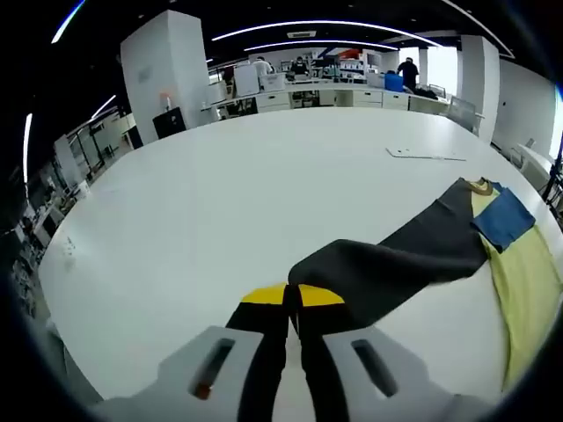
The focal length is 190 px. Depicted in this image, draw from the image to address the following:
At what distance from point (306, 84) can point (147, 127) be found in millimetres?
2444

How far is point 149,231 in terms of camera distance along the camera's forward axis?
0.290 meters

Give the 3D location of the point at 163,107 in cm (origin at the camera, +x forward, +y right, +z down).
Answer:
(175.1, -165.8, -129.6)

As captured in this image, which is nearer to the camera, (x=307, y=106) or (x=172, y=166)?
(x=172, y=166)

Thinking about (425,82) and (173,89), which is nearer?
(173,89)

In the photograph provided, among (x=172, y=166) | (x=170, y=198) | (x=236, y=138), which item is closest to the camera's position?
(x=170, y=198)

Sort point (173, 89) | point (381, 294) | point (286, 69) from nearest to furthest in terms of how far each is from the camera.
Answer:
point (381, 294), point (173, 89), point (286, 69)

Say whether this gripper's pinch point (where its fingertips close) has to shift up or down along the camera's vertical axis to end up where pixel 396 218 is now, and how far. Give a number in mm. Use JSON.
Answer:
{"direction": "up", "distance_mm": 33}

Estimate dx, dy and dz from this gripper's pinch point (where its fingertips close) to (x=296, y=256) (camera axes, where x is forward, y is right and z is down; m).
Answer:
(0.100, 0.011, 0.011)

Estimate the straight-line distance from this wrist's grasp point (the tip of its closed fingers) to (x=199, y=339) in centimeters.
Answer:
7.9

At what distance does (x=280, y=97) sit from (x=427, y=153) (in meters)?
1.936

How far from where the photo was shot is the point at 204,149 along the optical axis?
58.1 cm

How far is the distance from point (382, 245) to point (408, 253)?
38 millimetres

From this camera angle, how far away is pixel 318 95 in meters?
4.166

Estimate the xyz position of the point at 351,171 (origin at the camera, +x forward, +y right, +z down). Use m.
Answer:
(0.357, 0.124, -0.070)

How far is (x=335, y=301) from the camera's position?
86 millimetres

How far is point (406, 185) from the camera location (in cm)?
30.5

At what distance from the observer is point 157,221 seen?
0.313m

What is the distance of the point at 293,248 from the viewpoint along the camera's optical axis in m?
0.234

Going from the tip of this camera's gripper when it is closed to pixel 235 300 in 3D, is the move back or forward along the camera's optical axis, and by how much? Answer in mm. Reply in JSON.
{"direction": "forward", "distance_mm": 61}

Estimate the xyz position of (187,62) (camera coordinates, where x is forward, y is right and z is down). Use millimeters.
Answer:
(1691, -1415, -1995)

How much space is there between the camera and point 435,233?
20.6 cm

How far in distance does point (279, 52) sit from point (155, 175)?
6.798 m

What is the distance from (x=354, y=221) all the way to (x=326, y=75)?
6171 mm

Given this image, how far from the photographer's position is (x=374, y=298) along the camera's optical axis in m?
0.157

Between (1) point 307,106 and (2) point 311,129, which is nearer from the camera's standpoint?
(2) point 311,129

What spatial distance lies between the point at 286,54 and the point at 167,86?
16.916 feet
